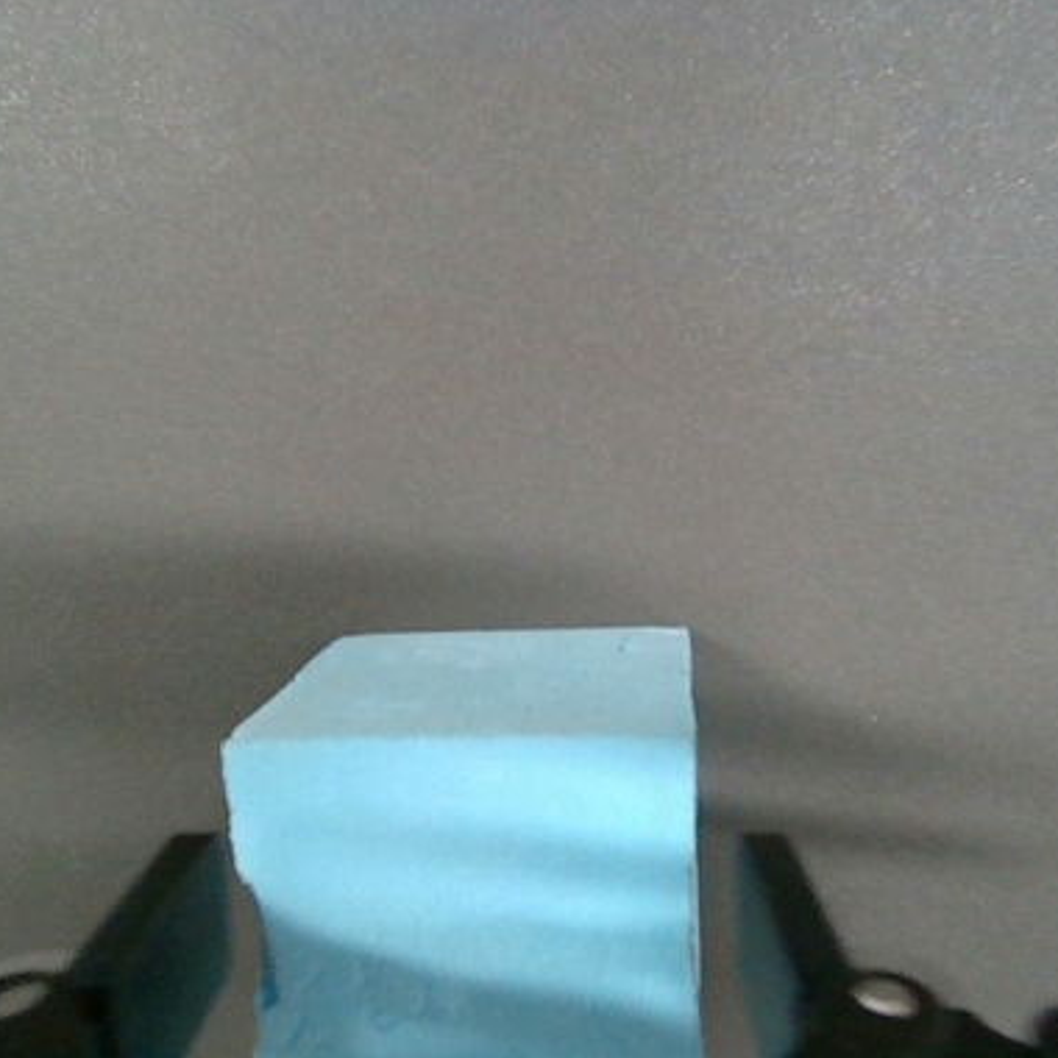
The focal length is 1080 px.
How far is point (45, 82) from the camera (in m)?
0.188
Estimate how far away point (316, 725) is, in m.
0.136
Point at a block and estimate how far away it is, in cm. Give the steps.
Location: (460, 808)
Edge pixels: (259, 911), (695, 898)
Size in pixels = √((695 - 259)² + (911 - 898)²) = 436 px
Real size ≈ 5.5 cm
Distance from the camera = focal length · real size / size in pixels = 1080 · 5.5 / 436 = 13.6 cm
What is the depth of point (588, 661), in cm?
16.9
